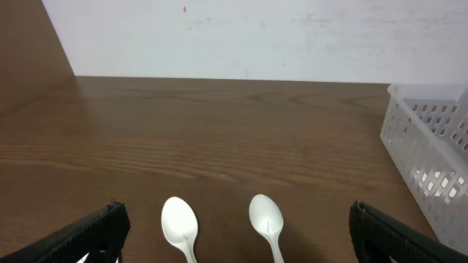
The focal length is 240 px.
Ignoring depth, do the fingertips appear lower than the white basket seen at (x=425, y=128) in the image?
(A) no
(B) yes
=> (B) yes
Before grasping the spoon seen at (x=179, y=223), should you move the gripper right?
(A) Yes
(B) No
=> (B) No
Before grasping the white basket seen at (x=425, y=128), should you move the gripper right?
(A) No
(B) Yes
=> (B) Yes
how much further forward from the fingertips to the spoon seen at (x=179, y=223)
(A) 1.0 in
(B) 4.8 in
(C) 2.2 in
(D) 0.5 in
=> (B) 4.8 in
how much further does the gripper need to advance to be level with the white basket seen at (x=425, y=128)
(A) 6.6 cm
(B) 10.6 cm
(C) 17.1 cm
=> (C) 17.1 cm
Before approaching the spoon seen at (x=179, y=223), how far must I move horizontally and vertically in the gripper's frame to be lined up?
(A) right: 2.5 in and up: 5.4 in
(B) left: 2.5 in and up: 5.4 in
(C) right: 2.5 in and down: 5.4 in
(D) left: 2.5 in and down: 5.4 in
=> (D) left: 2.5 in and down: 5.4 in
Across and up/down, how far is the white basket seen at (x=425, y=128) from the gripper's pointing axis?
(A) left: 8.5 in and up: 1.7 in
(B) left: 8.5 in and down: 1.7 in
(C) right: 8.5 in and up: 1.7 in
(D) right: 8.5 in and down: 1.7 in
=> (D) right: 8.5 in and down: 1.7 in
